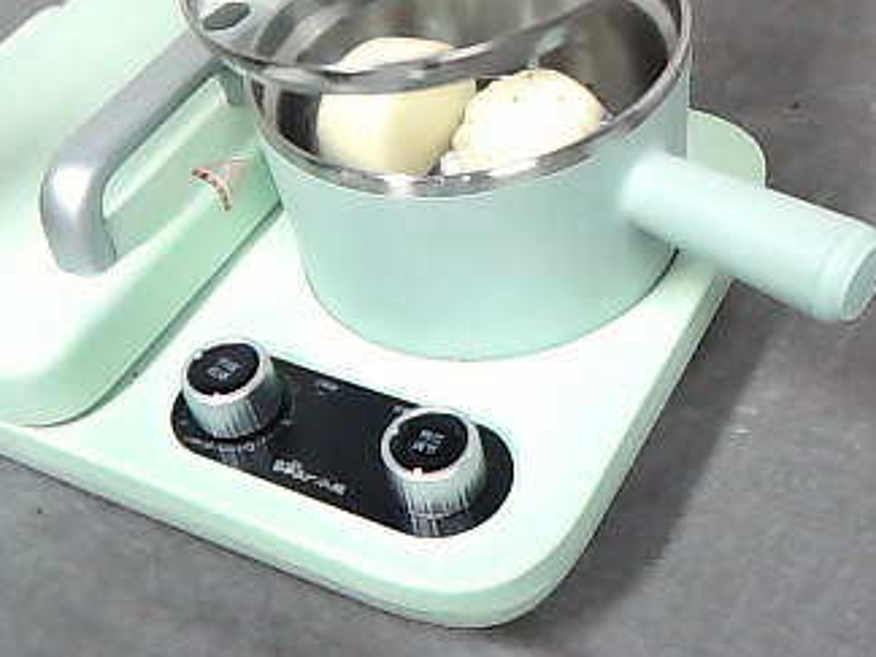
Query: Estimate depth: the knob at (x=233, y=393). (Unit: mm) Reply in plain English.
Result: In this image, the depth of the knob at (x=233, y=393) is roughly 426 mm.
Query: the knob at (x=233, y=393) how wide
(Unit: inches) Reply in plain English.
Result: To grasp the knob at (x=233, y=393), the gripper must open about 1.3 in.
